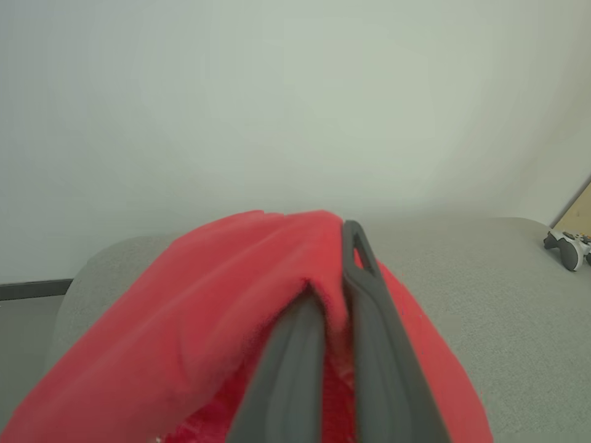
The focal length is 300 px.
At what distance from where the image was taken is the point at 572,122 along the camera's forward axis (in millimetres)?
870

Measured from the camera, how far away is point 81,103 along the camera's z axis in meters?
0.56

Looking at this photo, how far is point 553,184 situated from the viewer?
1.04m

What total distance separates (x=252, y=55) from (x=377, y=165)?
1.290ft

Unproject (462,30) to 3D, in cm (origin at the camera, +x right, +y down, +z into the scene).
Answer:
(34.4, -39.7, 62.4)

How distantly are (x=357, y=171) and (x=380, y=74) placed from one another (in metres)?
0.23

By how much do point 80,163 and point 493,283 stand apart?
2.561 feet

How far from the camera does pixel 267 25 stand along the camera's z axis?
0.55 m

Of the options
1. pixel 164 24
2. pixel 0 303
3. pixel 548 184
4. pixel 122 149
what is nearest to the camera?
pixel 164 24

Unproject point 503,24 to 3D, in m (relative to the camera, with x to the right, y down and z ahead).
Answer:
(0.445, -0.426, 0.635)

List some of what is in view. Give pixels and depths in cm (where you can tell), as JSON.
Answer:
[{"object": "clothing", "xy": [206, 295]}, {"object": "seat", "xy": [514, 320], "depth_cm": 41.3}]

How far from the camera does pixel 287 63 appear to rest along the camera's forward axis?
23.52 inches

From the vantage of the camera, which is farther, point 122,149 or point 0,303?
point 0,303

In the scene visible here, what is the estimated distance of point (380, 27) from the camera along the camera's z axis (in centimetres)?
59.1

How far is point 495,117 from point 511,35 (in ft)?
0.65

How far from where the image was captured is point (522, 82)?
2.430 ft

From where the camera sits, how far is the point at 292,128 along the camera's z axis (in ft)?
2.23

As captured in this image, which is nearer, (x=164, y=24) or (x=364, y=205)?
(x=164, y=24)
